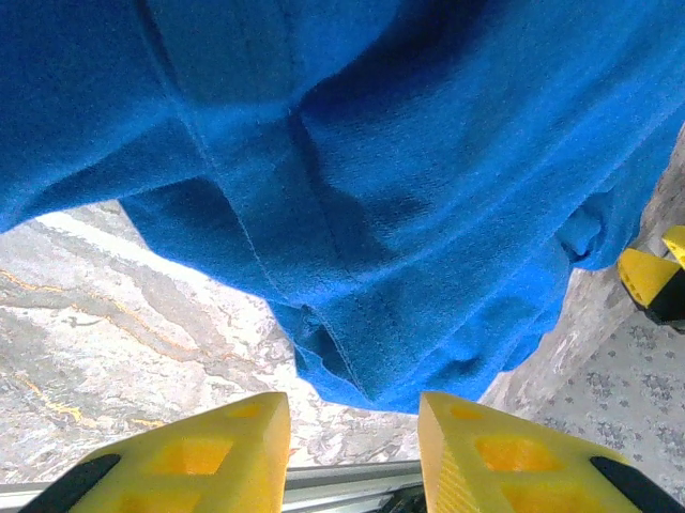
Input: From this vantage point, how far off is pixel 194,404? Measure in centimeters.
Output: From where the picture was taken, pixel 194,404 is about 18.4 centimeters away.
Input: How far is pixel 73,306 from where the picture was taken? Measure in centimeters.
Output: Measured from the camera, pixel 73,306 is 12.5 centimeters away.
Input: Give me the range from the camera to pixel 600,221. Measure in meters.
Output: From where the picture was taken, pixel 600,221 is about 0.266 meters away.
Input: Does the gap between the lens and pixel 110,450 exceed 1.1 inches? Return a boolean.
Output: True
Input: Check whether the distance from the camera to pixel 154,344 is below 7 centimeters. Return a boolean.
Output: False
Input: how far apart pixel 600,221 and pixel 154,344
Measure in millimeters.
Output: distance from pixel 600,221 to pixel 154,344 is roughly 264 millimeters
